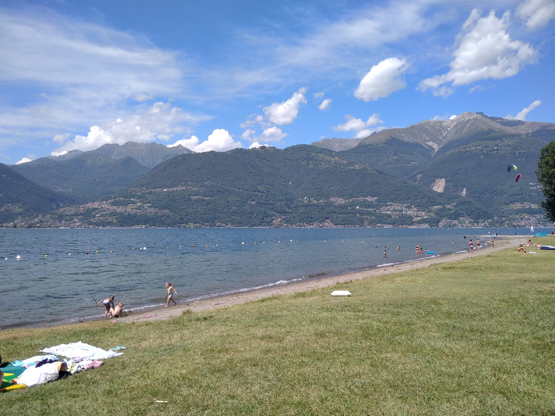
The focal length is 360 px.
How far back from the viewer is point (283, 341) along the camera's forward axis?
10367mm

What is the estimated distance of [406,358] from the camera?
8.36 meters

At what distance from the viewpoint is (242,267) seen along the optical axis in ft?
155

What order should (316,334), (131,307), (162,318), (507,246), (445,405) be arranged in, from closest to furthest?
(445,405), (316,334), (162,318), (131,307), (507,246)

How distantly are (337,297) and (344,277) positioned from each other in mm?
16500

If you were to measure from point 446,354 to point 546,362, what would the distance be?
193 centimetres

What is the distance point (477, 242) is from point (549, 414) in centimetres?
6553

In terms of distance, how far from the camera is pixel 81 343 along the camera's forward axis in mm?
11719

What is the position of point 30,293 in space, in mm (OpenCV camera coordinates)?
(-20437, 7042, 30078)

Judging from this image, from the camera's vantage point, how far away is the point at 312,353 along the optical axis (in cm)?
912

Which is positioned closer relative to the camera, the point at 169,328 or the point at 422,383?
the point at 422,383

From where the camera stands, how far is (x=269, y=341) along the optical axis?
10.4m

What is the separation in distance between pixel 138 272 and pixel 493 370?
41767mm

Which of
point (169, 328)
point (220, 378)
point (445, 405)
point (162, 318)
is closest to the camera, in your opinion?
point (445, 405)

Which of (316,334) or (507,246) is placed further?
(507,246)

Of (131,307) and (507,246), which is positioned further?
(507,246)

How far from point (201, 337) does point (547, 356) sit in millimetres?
9221

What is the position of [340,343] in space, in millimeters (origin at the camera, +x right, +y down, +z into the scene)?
(1713, 3656, 9844)

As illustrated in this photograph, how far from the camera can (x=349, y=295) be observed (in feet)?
61.6

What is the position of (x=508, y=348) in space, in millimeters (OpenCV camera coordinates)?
(5537, 3369, 8711)

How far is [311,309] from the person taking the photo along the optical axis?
14.8 m

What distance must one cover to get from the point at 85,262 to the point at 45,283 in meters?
19.7

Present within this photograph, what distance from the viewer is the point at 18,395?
7.70m
